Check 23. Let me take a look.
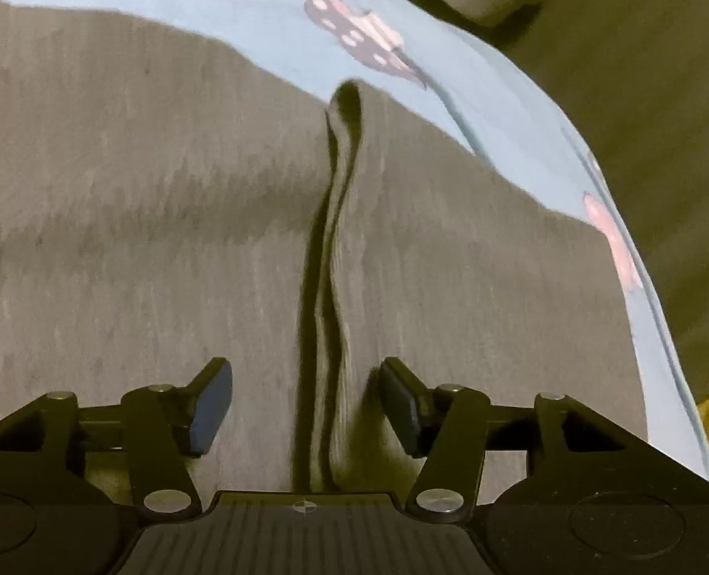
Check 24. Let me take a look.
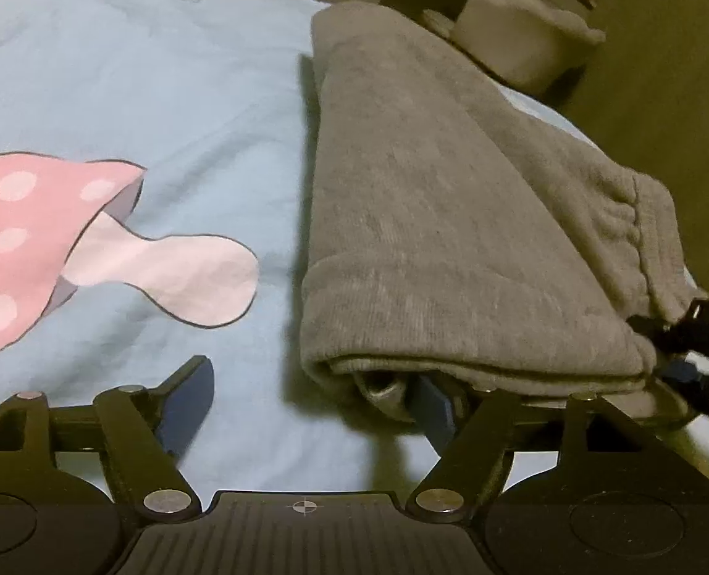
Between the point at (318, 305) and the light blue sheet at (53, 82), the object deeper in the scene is the light blue sheet at (53, 82).
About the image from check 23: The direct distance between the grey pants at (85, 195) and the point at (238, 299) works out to 76 mm.
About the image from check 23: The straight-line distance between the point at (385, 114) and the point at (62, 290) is 175 mm.
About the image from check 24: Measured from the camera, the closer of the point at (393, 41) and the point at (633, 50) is the point at (393, 41).
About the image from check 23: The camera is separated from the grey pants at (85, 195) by 158 mm.
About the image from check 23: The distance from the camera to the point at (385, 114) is 229 mm.
